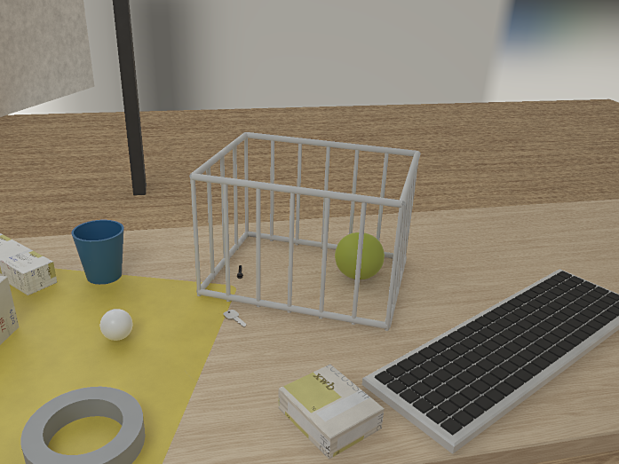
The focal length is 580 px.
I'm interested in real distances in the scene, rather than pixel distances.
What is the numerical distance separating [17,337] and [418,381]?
1.653ft

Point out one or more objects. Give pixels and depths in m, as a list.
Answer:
- box (330, 410): 0.595 m
- ball (116, 325): 0.710 m
- cup (102, 252): 0.821 m

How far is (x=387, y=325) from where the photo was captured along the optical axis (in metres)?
0.77

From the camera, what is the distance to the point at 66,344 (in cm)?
71.9

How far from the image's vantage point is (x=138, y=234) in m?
1.00

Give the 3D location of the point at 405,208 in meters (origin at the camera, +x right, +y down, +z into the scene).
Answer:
(0.123, -0.031, 0.752)

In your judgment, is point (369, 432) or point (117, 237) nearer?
point (369, 432)

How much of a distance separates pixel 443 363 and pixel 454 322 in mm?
120

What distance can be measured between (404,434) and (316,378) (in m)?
0.11

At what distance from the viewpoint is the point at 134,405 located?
0.60 m

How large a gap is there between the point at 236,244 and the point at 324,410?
0.42m

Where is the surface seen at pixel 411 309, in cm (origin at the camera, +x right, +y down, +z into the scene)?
(14.5, 11.0, 82.7)

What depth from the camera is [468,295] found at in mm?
866

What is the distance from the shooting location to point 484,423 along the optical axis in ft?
2.01

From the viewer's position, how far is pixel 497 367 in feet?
2.26

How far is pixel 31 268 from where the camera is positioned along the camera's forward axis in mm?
813

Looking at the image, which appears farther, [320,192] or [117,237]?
[117,237]
